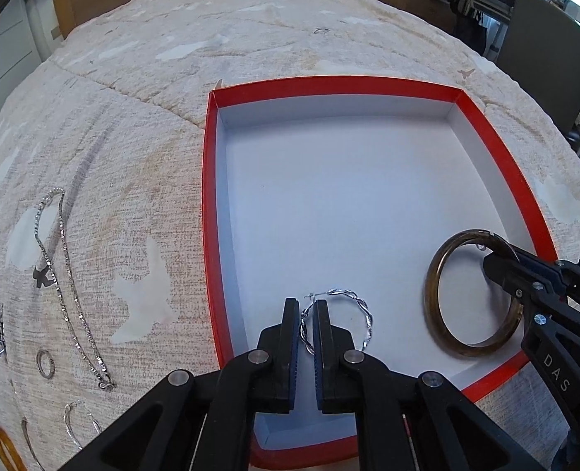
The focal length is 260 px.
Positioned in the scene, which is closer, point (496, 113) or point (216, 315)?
point (216, 315)

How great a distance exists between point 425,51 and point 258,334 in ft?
1.498

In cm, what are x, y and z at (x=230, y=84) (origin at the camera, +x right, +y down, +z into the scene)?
(-6.0, -14.6, 21.2)

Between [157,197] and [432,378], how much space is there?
168 mm

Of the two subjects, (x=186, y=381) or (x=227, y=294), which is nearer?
(x=186, y=381)

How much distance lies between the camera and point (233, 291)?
121mm

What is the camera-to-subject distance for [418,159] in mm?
171

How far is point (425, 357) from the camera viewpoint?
0.362 ft

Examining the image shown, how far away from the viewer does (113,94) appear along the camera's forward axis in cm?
23.2

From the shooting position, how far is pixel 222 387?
0.061m

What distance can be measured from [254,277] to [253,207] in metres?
0.042

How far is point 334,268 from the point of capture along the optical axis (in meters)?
0.132

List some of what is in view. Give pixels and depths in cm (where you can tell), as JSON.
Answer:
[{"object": "amber ring", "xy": [7, 460]}, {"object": "silver chain necklace", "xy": [63, 274]}, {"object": "shallow red box", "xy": [210, 208], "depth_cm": 11.7}, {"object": "bangle", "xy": [435, 303]}, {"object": "small ring", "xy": [45, 363]}, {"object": "twisted silver hoop", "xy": [359, 312]}]

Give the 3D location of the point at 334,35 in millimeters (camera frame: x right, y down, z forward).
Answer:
(65, -320, 310)

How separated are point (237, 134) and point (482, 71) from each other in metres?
0.440

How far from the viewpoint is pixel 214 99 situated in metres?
0.146

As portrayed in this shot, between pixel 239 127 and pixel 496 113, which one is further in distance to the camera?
pixel 496 113

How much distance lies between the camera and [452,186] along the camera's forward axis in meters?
0.161
